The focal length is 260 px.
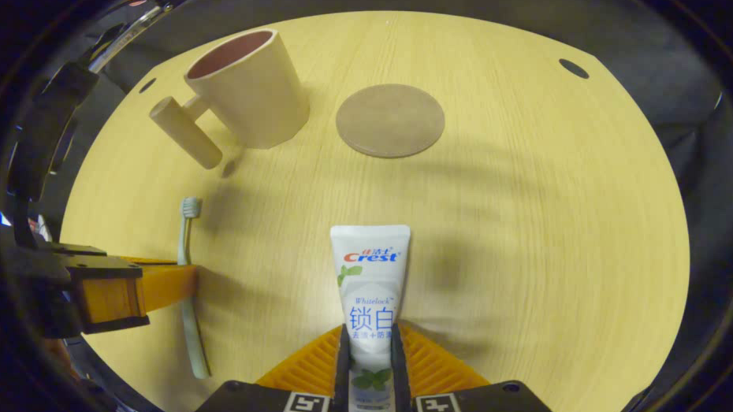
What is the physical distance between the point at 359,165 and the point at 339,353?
0.138m

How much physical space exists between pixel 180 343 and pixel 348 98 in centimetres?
29.0

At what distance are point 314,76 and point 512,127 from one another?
203mm

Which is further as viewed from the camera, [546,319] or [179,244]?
[179,244]

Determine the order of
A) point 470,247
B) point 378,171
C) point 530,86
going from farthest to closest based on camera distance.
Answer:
point 530,86 → point 378,171 → point 470,247

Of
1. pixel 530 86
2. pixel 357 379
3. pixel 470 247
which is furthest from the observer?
pixel 530 86

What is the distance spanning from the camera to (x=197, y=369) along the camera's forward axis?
0.129 meters

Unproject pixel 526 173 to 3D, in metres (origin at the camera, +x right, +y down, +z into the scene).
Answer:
(0.121, -0.030, 0.164)

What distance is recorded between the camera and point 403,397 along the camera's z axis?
0.065 metres

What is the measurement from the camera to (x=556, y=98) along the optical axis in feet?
0.644

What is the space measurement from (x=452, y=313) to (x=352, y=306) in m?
0.062

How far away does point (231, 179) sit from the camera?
19.0 centimetres

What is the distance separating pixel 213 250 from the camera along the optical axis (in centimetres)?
16.7

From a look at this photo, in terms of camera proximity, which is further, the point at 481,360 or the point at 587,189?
the point at 587,189

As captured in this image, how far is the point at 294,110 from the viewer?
0.178 metres

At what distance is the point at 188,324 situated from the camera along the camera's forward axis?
0.144 m

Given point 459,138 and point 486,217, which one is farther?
point 459,138

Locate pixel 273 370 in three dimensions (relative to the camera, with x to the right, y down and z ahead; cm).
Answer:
(-4.1, 7.8, 8.0)

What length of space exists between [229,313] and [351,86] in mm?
244

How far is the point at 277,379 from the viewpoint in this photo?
7.4 cm

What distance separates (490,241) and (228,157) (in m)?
0.225

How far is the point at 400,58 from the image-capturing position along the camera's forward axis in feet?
0.770

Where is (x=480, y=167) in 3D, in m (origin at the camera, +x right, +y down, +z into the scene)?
(0.083, -0.033, 0.170)
